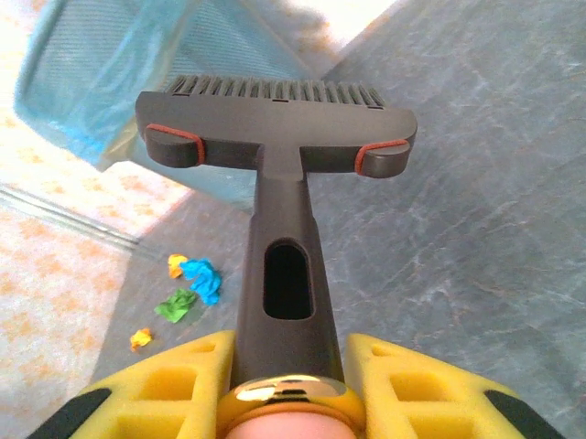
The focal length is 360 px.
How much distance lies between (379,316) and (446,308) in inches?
2.10

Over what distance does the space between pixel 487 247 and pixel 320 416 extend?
0.207 m

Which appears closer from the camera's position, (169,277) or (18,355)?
(169,277)

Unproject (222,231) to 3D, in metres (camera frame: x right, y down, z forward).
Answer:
(-0.115, 0.024, 0.551)

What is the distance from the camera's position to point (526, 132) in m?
0.246

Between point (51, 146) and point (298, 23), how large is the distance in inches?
21.47

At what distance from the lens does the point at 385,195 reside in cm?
32.2

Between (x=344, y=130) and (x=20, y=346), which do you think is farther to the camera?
(x=20, y=346)

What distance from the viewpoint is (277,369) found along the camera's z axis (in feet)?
0.229

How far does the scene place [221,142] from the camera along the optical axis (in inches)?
6.11

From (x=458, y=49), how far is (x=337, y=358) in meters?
0.348

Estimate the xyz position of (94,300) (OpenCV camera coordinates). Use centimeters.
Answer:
(-47.8, 19.9, 84.0)

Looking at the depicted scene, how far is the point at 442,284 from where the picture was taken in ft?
0.801

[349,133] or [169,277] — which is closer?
[349,133]

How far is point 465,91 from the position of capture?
304 millimetres

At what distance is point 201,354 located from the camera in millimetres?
76

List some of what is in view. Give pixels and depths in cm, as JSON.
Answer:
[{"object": "brush", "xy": [279, 147], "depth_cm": 15.1}]

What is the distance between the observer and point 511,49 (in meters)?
0.287
